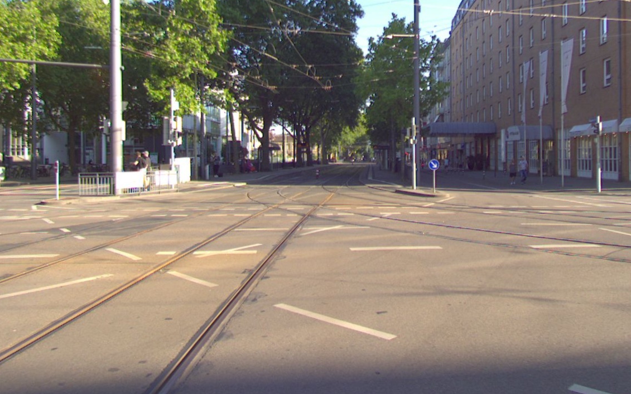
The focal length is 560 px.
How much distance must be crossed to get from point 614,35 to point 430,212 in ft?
79.2

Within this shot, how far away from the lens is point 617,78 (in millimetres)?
32740

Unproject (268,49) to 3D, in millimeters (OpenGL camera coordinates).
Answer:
(-3655, 11335, -43367)

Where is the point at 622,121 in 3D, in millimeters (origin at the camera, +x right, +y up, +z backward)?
(18444, 4419, -32455)

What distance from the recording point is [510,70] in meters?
56.0

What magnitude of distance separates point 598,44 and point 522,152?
1942cm

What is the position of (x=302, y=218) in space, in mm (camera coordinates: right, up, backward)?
(-352, -561, -15318)

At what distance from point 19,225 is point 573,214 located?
48.1 ft

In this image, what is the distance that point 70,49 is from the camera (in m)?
50.0

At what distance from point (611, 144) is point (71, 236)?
3338cm

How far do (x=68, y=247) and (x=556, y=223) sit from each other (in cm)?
1076

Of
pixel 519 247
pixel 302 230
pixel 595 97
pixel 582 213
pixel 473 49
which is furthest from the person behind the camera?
pixel 473 49

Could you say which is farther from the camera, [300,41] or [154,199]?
[300,41]

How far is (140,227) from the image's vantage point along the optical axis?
44.4 ft

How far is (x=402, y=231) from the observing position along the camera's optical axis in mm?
12089

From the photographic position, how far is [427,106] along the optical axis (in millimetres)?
34062

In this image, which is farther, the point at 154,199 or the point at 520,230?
the point at 154,199

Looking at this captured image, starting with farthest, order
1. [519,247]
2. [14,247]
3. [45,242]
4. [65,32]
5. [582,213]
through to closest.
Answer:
[65,32]
[582,213]
[45,242]
[14,247]
[519,247]

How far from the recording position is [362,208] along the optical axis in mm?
18784

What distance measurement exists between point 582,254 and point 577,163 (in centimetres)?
3489

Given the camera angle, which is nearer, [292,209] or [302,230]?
[302,230]

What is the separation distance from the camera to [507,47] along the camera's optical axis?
57.0m

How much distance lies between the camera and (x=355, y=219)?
574 inches
